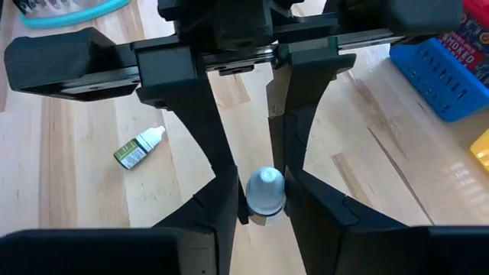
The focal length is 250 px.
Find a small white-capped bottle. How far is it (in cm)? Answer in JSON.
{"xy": [133, 152], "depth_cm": 21.4}
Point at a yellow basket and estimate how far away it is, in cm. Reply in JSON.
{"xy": [479, 148], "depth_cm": 19.3}
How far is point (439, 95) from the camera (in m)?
0.207
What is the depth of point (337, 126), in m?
0.227
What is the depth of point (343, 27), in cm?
11.6
